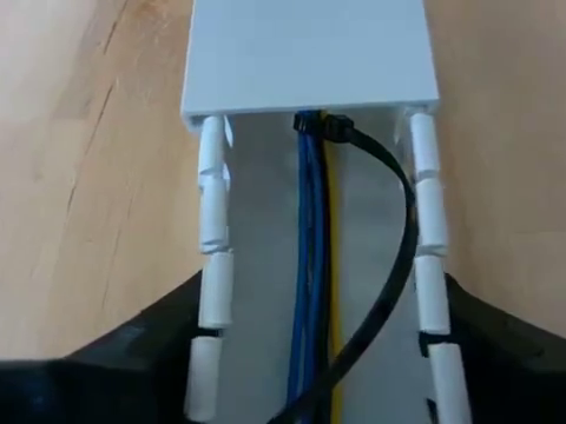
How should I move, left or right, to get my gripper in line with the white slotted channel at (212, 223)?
Left

